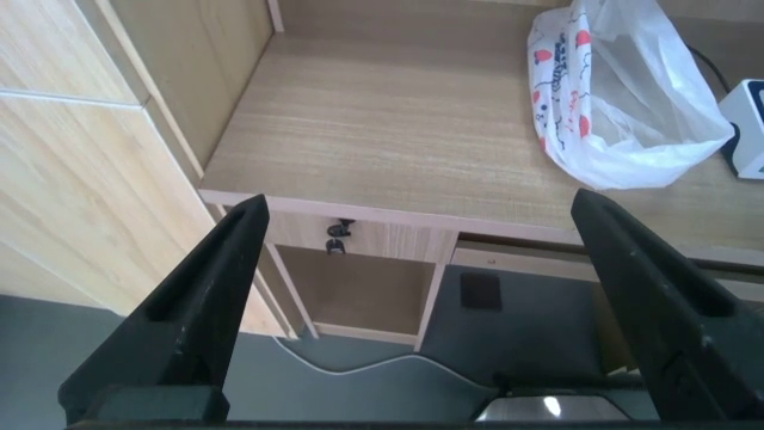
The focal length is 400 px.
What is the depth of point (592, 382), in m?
1.025
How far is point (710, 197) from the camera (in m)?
0.470
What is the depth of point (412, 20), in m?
0.663
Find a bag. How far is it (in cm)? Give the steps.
Location: (633, 124)
Edge pixels: (540, 135), (689, 51)
Size in the image = sqrt((689 - 540)**2 + (135 - 51)**2) = 171 px
Actual size ~ 20.3 cm
Depth = focal length * actual size / size in the image = 400 * 20.3 / 171 = 47.5 cm
